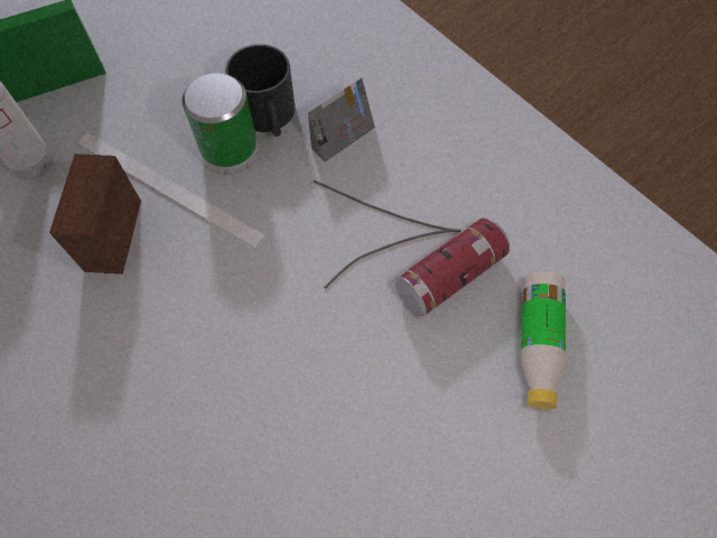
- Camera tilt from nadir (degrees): 26 degrees
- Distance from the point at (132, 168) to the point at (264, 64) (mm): 220 millimeters
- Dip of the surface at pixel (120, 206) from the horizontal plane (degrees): 90 degrees
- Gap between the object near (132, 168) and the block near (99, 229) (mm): 22 millimeters
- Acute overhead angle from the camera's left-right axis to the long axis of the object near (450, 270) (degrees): 37 degrees
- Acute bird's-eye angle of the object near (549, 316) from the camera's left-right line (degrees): 82 degrees
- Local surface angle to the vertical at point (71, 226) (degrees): 90 degrees
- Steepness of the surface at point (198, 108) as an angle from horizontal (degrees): 1 degree
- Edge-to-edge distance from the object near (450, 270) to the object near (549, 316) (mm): 33 millimeters
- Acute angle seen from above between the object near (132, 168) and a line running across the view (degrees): 32 degrees
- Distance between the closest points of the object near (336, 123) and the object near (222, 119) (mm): 69 millimeters
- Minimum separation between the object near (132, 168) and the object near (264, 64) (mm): 117 millimeters
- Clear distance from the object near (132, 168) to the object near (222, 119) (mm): 40 millimeters
